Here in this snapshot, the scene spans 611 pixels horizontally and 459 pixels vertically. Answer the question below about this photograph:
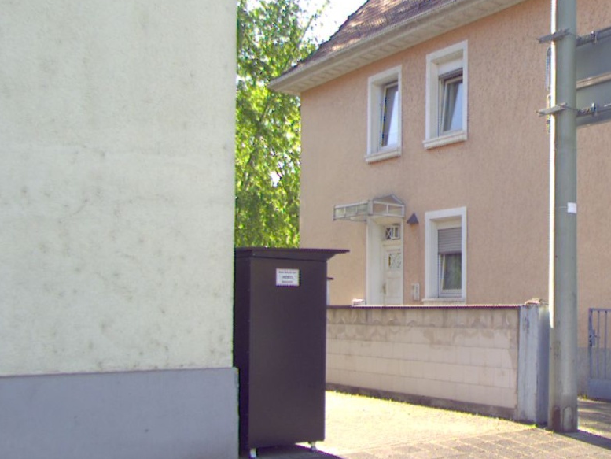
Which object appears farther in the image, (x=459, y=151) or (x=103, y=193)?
(x=459, y=151)

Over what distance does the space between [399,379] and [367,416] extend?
6.96 feet

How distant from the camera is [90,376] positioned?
6637 mm

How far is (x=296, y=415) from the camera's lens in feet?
25.2

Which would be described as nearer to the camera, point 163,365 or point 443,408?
point 163,365

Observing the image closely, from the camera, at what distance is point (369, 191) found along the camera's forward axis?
1880cm

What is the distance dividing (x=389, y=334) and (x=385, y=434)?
11.9ft

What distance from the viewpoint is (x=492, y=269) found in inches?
592

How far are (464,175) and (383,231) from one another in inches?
130

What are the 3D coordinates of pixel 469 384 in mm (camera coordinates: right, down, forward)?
(2270, 2059, 10501)

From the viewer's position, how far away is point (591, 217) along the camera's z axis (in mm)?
13043

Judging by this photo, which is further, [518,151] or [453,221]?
[453,221]

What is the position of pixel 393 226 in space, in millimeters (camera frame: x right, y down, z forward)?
(2082, -75, 18337)

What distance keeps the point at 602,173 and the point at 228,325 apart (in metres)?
8.18

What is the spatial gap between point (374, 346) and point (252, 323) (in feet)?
17.3

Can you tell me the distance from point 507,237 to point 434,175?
260cm

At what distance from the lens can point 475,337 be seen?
10.5 meters

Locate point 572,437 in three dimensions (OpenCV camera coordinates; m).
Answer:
(3.08, 2.30, 8.55)

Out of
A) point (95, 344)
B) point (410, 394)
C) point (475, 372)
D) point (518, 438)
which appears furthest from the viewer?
point (410, 394)

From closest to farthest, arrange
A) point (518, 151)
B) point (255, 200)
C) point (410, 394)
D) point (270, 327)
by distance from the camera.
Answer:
point (270, 327)
point (410, 394)
point (518, 151)
point (255, 200)

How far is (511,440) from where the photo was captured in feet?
27.0

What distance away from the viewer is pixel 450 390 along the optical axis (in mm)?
10836

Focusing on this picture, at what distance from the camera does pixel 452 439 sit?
27.0 ft
